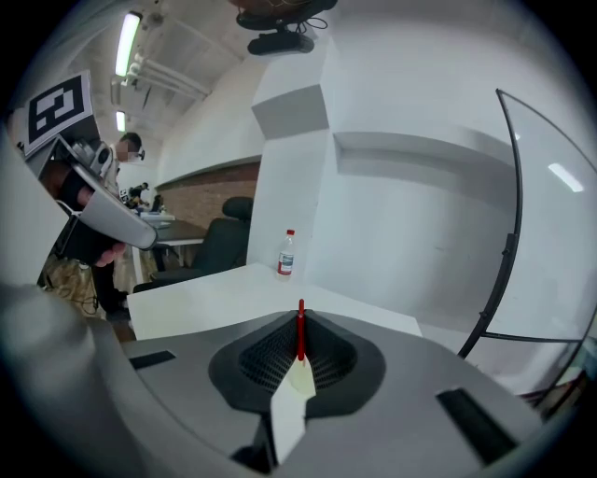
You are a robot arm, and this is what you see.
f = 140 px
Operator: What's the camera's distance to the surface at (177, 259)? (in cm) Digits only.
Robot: 189.7
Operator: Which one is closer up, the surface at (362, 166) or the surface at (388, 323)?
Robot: surface at (388, 323)
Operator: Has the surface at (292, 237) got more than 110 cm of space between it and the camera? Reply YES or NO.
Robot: NO
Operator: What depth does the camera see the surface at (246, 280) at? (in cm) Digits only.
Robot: 54.2
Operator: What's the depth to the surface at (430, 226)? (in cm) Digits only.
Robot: 49.6
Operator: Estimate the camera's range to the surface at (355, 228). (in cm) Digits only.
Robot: 66.9
